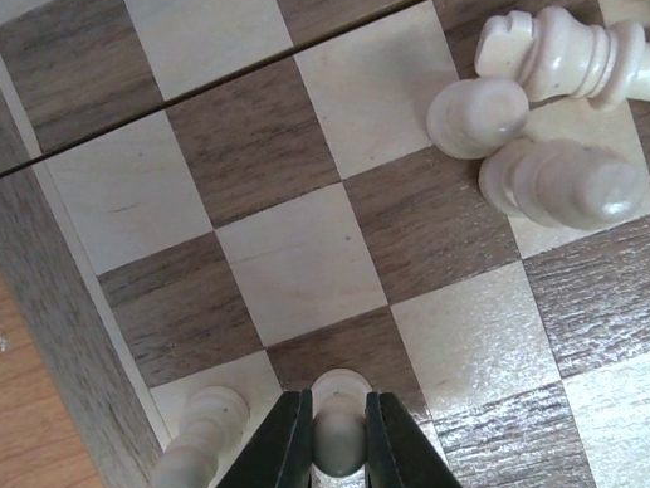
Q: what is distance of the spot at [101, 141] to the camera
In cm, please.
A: 11.0
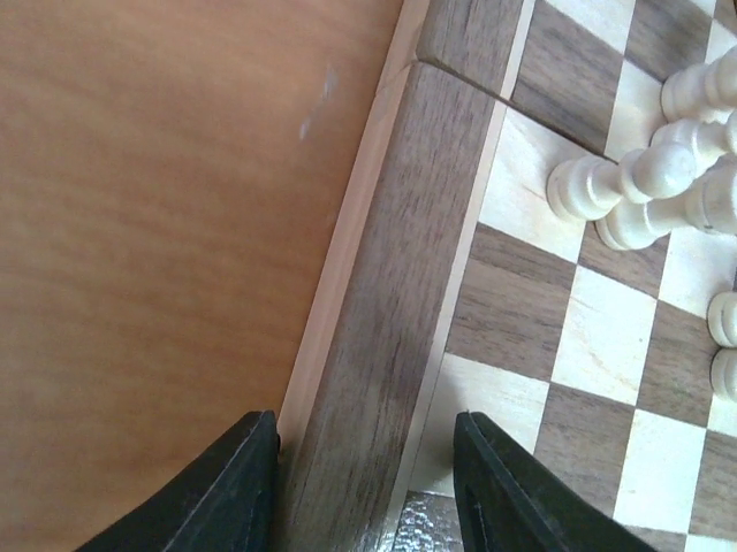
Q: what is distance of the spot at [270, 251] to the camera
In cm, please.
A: 10.8
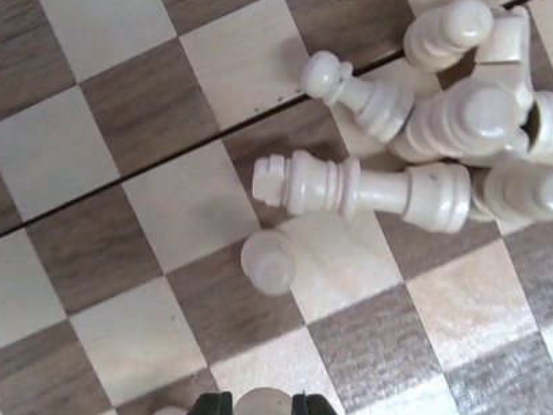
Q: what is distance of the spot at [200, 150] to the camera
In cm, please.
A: 14.7
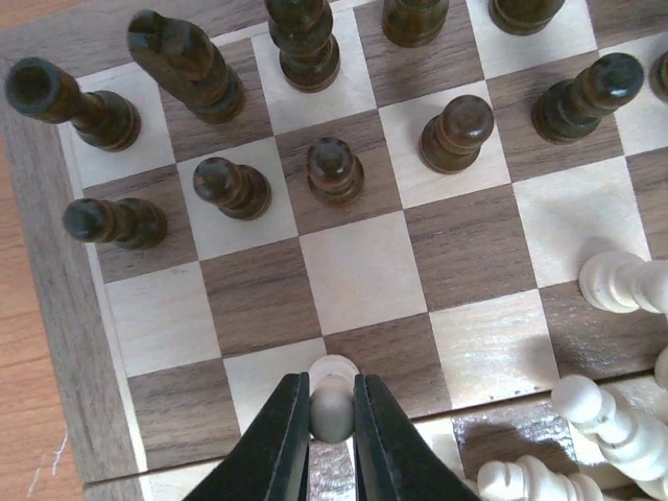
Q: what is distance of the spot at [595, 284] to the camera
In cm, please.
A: 10.4
